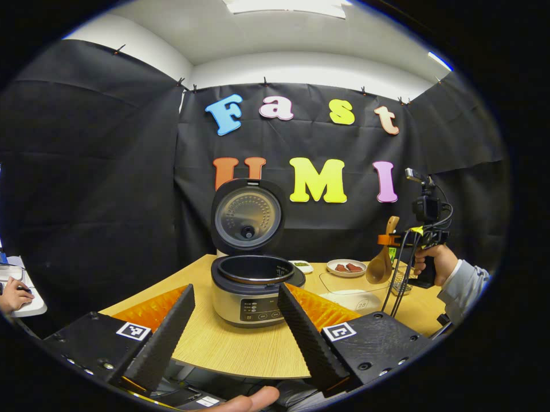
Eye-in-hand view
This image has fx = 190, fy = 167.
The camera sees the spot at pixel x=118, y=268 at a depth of 58.3 cm.
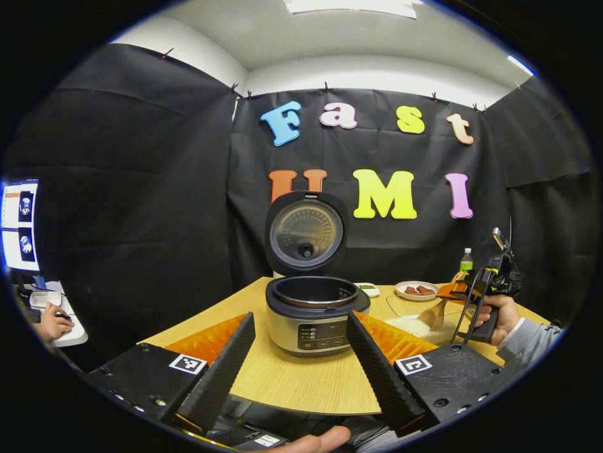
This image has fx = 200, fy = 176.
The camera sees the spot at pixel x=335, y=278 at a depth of 47.9 cm.
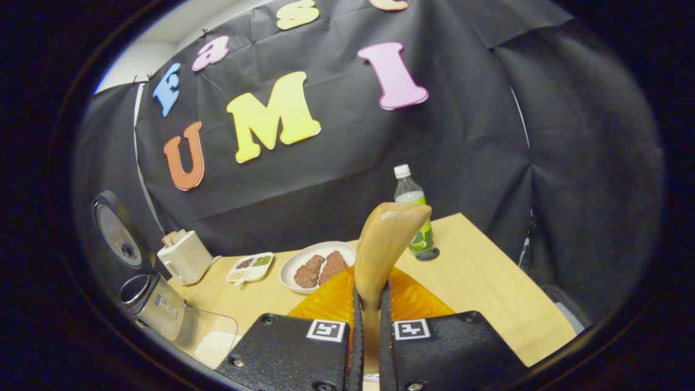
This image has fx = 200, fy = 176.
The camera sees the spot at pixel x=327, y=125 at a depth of 62.8 cm.
